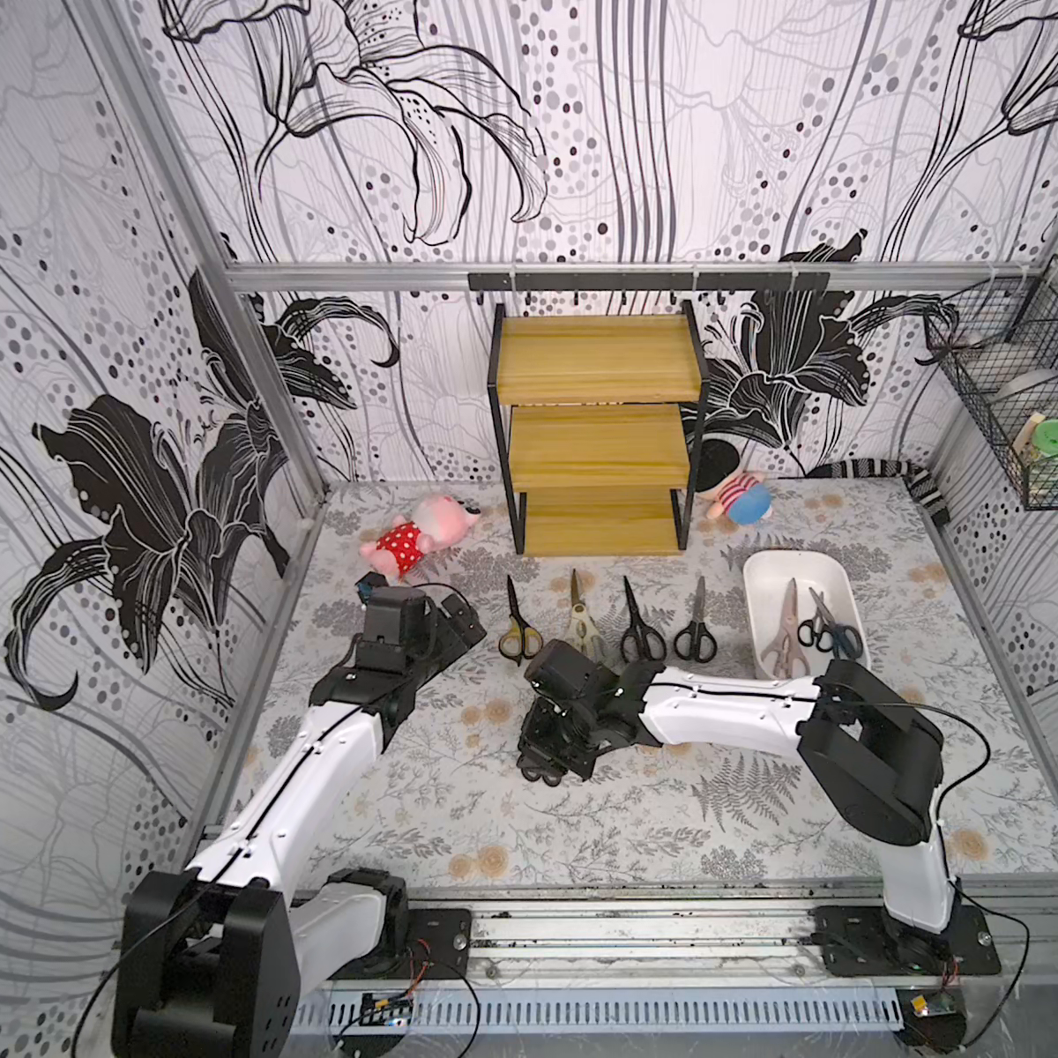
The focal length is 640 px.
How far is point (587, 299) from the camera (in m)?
0.992
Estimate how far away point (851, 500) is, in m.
1.217
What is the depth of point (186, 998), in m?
0.411
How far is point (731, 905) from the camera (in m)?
0.783
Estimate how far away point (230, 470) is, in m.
0.998
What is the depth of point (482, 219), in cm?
89.7
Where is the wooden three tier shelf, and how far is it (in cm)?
(597, 413), 113.4 cm
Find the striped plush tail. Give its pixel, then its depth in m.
(919, 478), 1.234 m
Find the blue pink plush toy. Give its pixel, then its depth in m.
(745, 500), 1.138 m
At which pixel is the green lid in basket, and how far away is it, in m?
(1052, 437), 0.810 m
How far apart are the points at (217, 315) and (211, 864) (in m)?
0.818
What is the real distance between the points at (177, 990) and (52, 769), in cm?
40.2
